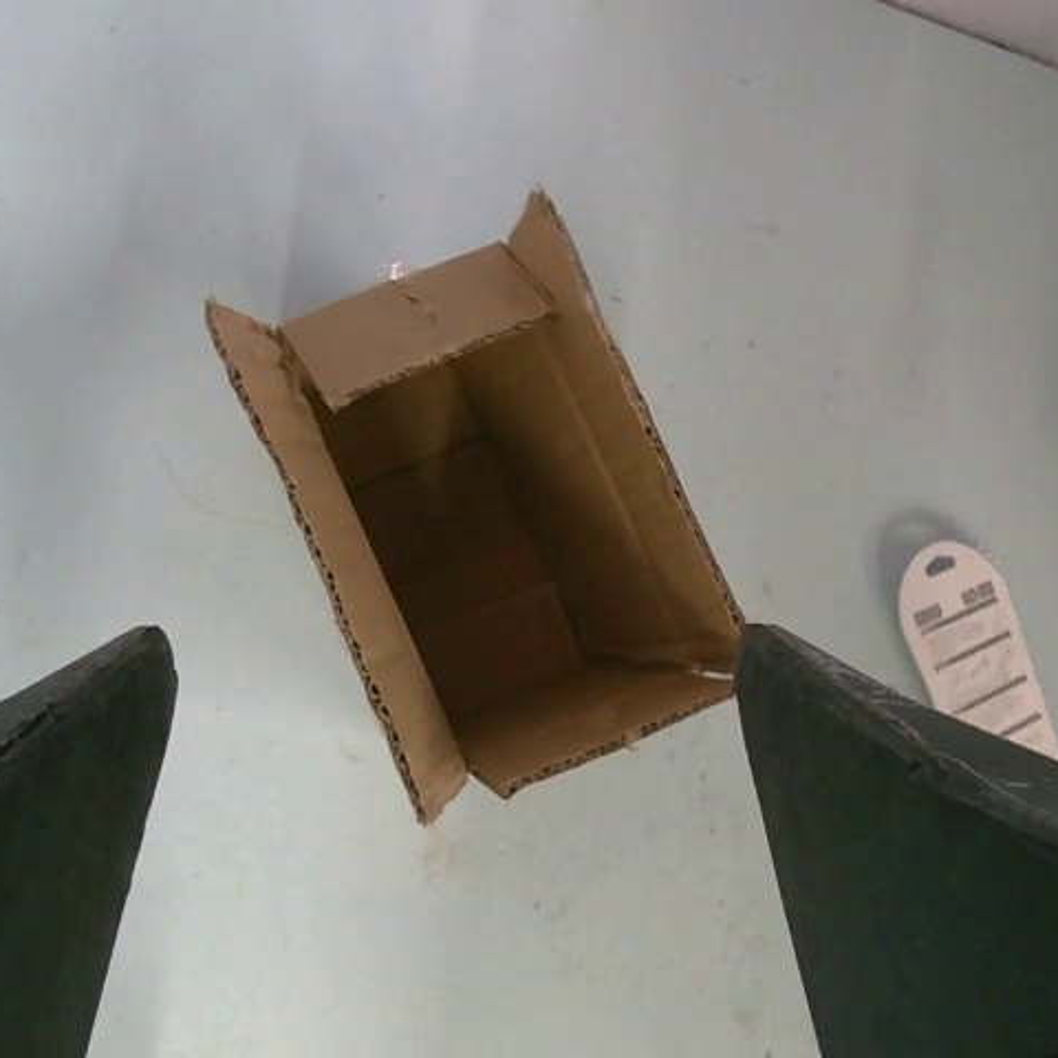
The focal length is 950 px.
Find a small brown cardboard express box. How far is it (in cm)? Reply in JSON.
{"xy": [536, 611], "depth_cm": 46.4}
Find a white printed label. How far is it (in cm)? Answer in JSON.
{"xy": [959, 618], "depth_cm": 53.3}
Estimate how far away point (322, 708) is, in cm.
43.7
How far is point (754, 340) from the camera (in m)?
0.53
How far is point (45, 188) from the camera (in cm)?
44.1
